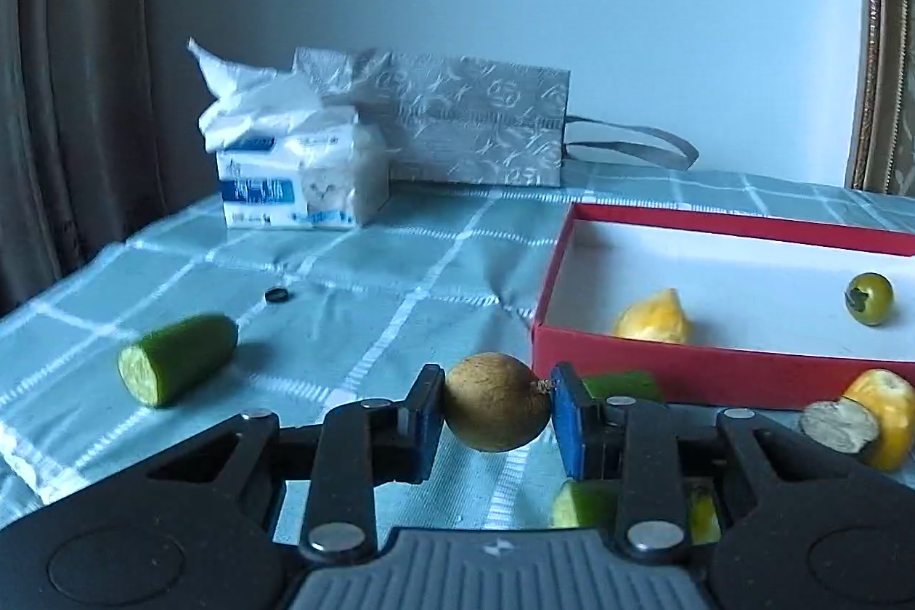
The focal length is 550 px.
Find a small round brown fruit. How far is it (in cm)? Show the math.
Pixel: (497, 403)
Edge pixels: (497, 353), (497, 452)
Apparent size = 452 - 353 = 99 px
Real size ~ 2.6 cm
Distance = focal length * real size / apparent size = 550 * 2.6 / 99 = 14.4 cm
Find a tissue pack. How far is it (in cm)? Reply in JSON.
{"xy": [301, 178], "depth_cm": 41.7}
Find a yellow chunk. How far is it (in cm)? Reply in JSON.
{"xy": [653, 319], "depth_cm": 26.0}
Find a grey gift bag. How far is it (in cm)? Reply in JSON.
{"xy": [475, 120], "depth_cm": 53.3}
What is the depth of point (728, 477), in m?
0.081
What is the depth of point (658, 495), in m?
0.068
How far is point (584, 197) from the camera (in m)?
0.512
